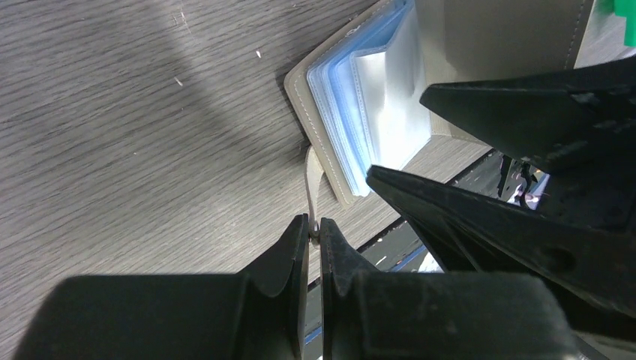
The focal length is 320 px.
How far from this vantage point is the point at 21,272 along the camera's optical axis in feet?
0.404

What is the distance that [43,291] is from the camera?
0.131 meters

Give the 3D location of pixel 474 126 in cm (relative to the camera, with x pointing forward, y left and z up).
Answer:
(16.2, -7.9, 2.7)

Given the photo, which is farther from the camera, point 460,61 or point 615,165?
point 460,61

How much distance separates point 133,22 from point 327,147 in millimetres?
102

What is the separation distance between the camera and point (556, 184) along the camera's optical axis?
15.6 cm

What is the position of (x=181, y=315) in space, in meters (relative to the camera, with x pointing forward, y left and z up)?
(0.031, 0.013, -0.013)

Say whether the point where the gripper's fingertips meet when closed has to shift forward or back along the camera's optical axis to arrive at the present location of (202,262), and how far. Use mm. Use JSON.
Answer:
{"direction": "forward", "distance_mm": 24}

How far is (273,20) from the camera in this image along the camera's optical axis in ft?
0.436

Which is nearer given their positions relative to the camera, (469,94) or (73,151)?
(73,151)

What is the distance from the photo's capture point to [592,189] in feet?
0.442

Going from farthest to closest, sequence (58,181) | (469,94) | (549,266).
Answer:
(469,94)
(58,181)
(549,266)

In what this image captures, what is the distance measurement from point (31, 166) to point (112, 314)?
111mm

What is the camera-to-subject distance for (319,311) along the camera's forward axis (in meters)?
0.274

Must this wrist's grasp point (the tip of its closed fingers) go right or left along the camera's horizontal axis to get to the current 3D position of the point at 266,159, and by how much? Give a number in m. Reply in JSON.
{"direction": "left", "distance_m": 0.023}

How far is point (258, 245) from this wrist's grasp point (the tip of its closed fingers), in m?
0.058

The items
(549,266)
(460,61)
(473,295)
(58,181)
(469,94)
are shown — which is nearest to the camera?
(473,295)

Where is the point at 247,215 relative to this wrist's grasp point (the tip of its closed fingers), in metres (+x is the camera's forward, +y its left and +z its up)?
(0.027, 0.035, -0.001)

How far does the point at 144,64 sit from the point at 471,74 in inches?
6.42

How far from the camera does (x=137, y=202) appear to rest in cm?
13.6

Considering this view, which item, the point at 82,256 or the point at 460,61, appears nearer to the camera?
the point at 82,256

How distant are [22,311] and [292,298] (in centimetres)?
13.0

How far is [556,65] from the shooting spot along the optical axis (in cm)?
15.1

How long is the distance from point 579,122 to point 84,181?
0.644 ft

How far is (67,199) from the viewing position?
0.120 m

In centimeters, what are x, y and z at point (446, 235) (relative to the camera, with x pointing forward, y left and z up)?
(13.4, -5.3, -2.3)

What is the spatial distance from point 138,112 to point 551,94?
0.161 meters
